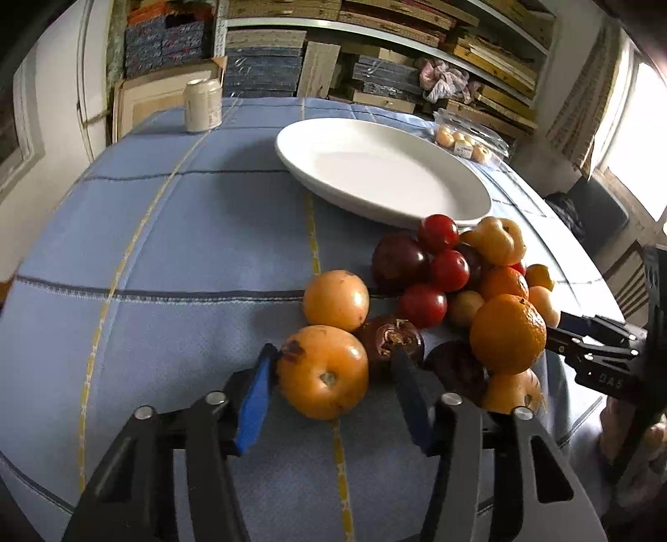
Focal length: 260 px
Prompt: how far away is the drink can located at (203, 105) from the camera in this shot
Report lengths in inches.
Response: 11 in.

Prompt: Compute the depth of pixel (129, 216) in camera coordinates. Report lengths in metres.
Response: 0.18 m.

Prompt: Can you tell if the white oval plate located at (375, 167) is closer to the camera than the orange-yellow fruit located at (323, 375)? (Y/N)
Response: N.

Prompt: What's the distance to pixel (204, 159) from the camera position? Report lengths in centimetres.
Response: 26 cm.

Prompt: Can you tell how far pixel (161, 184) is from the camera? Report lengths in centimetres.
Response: 22 cm.

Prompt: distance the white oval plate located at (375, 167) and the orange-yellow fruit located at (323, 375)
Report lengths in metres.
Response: 0.27 m.

